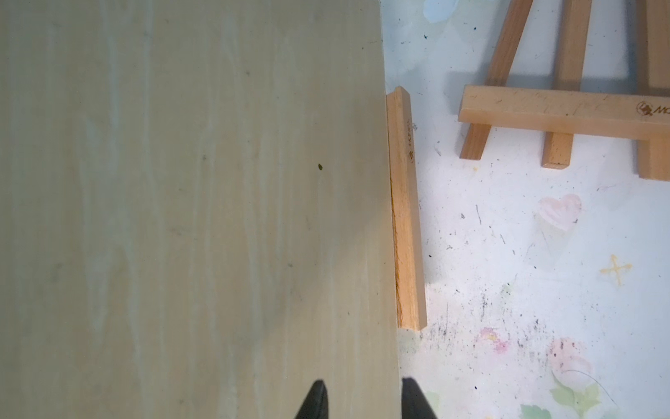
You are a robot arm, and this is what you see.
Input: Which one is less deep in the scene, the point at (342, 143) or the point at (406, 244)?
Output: The point at (342, 143) is closest.
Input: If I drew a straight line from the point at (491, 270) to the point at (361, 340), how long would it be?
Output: Looks like 0.156m.
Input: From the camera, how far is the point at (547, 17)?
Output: Somewhere near 0.284m.
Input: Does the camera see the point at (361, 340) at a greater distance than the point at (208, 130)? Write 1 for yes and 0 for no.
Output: 1
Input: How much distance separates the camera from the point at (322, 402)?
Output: Roughly 0.081m.
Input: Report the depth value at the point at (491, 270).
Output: It's about 0.262m away.
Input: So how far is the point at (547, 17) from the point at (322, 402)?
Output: ~0.381m
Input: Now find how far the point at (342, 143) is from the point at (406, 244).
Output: approx 0.094m
